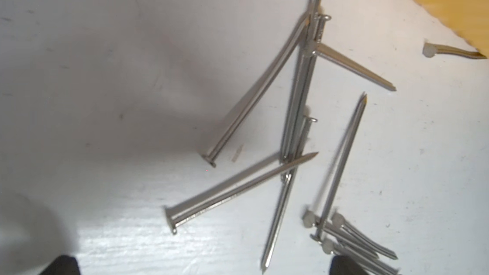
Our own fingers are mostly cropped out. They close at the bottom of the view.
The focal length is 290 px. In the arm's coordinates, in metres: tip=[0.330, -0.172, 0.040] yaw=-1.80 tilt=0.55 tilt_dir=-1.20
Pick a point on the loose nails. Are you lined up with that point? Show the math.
Loose nails: at (295, 118)
Going straight down, the gripper lands at: (179, 227)
Gap right in the image: about 0.056 m
Gap up in the image: about 0.036 m
Image right, in the arm's axes = (cos(yaw), sin(yaw)) = (cos(-1.80), sin(-1.80)) = (-0.227, -0.974)
Image up, in the arm's axes = (-sin(yaw), cos(yaw)) = (0.974, -0.227)
Move = gap right * image right + gap up * image up = 0.056 * (-0.227, -0.974) + 0.036 * (0.974, -0.227) = (0.022, -0.063) m
Target = tip + move = (0.330, -0.172) + (0.022, -0.063) = (0.352, -0.235) m
Distance to move = sqrt(0.022^2 + (-0.063)^2) = 0.067 m
Lined up (within 0.02 m)? 0.067 >= 0.02, so no
